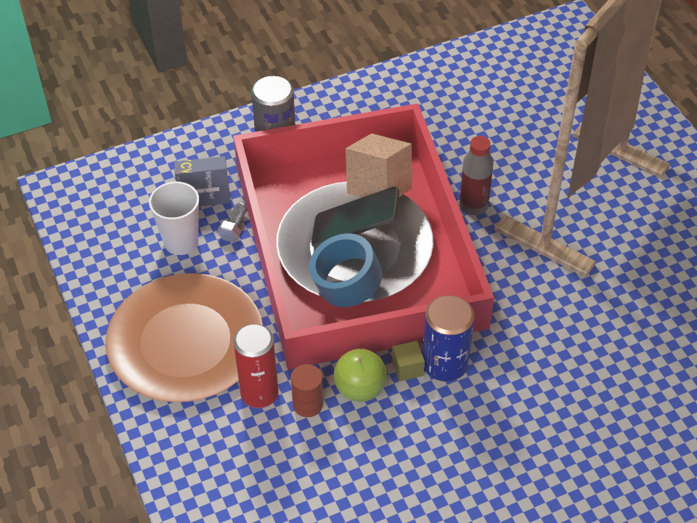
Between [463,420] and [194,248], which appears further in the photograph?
[194,248]

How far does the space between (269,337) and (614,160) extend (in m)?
0.70

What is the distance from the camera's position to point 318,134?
6.568 feet

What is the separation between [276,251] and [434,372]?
1.072ft

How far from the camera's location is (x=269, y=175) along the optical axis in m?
2.02

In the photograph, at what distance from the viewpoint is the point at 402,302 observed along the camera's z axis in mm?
1859

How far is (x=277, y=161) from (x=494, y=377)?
1.701ft

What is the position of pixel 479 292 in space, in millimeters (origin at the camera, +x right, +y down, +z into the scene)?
(188, 44, 1806)

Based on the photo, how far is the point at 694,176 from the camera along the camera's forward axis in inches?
79.38

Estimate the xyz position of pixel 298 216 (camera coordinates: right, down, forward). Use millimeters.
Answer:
(-78, -70, 1944)

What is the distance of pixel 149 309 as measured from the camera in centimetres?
184.8

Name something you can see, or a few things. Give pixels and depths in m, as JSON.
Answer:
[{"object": "can", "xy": [447, 338], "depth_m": 1.689}, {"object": "bolt", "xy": [232, 224], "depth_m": 1.919}]

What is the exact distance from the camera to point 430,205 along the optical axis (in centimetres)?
197.8

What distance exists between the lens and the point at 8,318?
275.1 cm

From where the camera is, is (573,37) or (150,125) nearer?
(573,37)

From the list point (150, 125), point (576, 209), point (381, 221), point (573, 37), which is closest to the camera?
point (381, 221)

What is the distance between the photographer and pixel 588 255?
1.92 meters

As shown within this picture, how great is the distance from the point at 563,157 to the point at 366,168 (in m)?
0.31
